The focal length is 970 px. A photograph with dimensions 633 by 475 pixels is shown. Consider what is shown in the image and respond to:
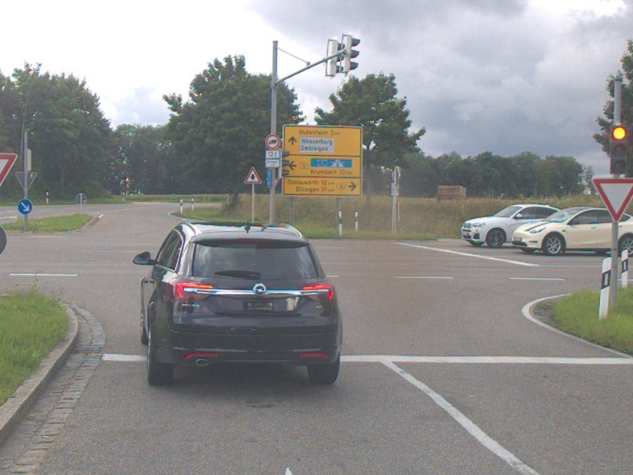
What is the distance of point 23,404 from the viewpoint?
23.7 ft

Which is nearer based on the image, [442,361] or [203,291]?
[203,291]

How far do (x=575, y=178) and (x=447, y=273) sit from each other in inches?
302

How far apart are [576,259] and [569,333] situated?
17215 millimetres

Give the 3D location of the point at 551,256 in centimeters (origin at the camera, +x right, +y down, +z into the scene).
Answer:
(767, 60, 3231)

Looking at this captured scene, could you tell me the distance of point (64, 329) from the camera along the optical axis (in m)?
11.6

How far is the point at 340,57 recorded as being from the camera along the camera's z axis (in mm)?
31658

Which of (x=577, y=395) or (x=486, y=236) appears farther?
(x=486, y=236)

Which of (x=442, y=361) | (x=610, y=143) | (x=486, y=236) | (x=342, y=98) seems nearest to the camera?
(x=442, y=361)

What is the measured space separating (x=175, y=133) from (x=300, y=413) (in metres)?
63.8

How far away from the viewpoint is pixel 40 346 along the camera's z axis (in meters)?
9.90

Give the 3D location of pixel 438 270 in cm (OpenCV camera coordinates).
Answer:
(318, 81, 2553)

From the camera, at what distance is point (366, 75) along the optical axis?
58284mm

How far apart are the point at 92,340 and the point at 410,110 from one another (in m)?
47.5

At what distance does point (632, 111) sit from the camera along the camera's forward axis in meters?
52.7

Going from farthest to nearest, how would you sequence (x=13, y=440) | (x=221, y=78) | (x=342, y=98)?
(x=221, y=78) > (x=342, y=98) > (x=13, y=440)

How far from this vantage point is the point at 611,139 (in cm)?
5261

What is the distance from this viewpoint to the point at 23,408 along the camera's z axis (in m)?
7.09

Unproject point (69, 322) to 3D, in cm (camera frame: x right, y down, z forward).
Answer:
(-316, 104, 1233)

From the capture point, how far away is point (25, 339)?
398 inches

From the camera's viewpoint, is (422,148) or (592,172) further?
(422,148)

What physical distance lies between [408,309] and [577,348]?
15.5 ft

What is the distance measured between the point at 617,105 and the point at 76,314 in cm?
4482
